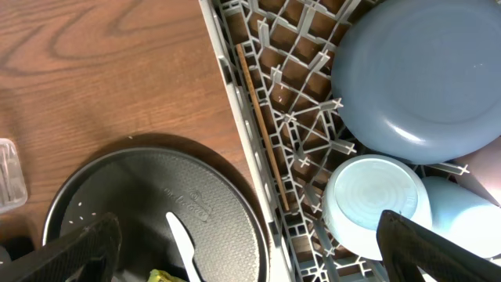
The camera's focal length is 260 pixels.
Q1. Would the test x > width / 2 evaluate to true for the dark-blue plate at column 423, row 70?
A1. yes

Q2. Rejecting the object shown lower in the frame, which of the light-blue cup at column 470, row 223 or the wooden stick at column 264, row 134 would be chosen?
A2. the wooden stick

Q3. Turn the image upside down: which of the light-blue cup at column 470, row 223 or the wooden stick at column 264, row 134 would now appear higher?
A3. the light-blue cup

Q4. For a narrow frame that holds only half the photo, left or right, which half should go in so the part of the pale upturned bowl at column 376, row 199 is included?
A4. right

